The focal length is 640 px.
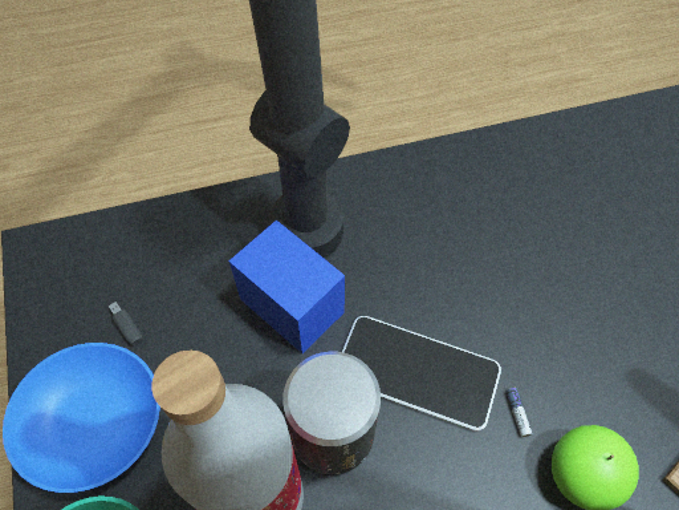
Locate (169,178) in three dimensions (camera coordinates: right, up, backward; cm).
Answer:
(-39.9, 17.9, -154.2)

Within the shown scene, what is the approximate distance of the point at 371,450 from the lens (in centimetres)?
57.0

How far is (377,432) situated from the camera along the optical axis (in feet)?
1.897

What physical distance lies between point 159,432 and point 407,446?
222 mm

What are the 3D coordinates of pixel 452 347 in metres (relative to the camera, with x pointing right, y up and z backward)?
(0.109, -0.088, -0.610)

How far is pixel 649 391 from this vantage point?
1.956ft

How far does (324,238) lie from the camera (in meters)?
0.640

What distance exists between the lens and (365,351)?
60.8 cm

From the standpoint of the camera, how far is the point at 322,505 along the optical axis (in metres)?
0.547

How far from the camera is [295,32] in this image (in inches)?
16.74

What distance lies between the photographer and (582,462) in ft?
1.659

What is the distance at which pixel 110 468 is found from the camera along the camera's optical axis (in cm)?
55.0

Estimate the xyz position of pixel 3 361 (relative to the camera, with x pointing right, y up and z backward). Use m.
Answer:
(-0.670, -0.214, -1.315)
